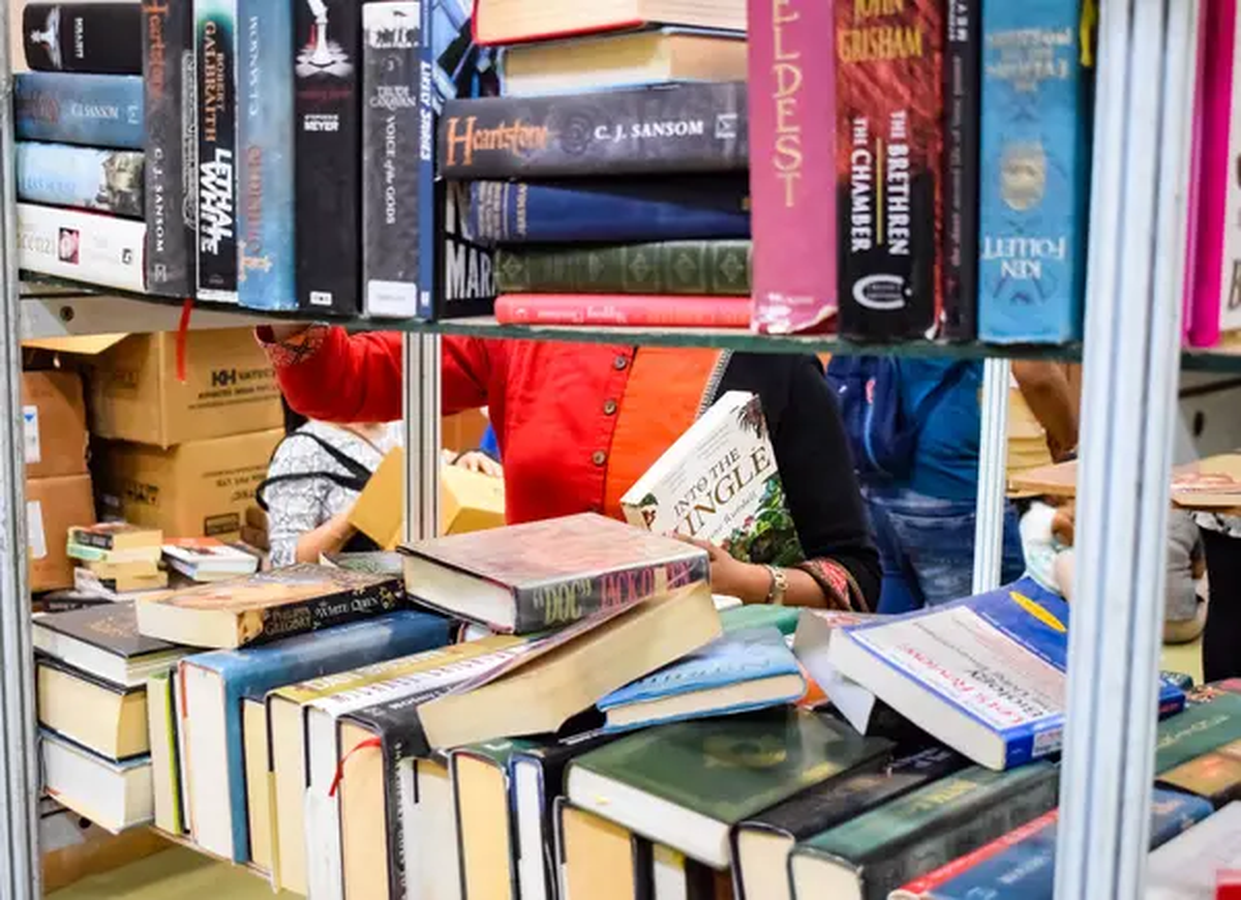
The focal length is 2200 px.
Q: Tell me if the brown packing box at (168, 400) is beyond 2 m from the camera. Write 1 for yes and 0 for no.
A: 1
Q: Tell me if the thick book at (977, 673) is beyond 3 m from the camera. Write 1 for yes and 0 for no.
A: 0
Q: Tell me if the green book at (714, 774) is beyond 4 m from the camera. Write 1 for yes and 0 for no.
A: 0
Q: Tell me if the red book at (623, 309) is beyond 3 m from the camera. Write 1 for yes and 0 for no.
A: 0
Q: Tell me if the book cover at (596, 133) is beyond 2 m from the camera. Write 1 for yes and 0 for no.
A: 0
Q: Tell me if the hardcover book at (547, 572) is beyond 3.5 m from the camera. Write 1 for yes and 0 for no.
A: 0
